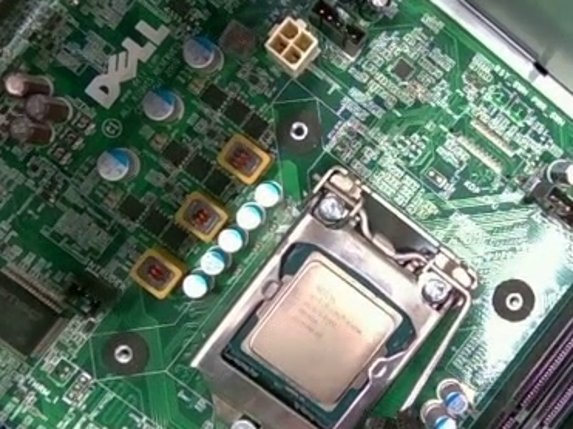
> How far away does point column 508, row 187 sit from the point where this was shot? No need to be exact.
Roughly 163 millimeters
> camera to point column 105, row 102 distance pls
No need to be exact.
Roughly 166 millimeters
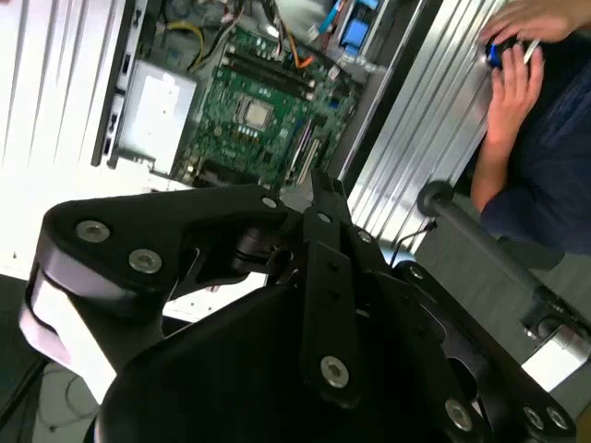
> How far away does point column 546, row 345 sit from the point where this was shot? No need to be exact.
Roughly 274 millimeters
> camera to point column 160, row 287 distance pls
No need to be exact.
Roughly 70 millimeters
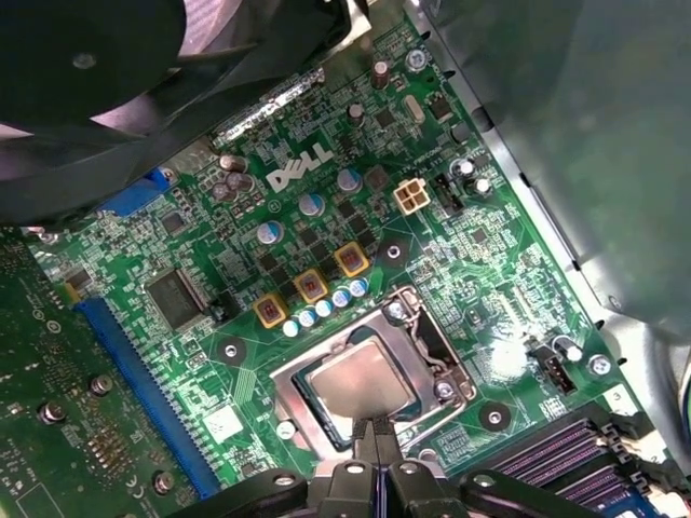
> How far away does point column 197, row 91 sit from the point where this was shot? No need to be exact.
Roughly 110 millimeters
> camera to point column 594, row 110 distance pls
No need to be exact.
Roughly 102 millimeters
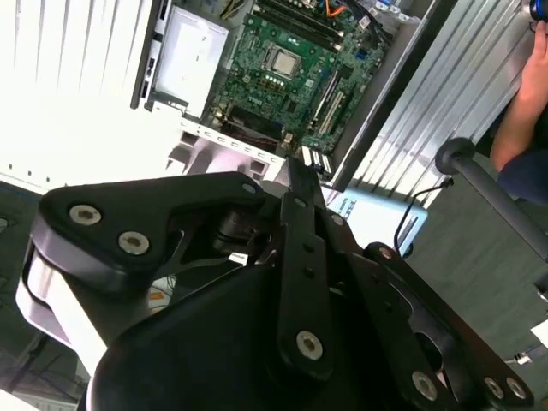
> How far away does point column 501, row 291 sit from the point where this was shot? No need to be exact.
Roughly 2060 millimeters
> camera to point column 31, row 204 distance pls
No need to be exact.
Roughly 1821 millimeters
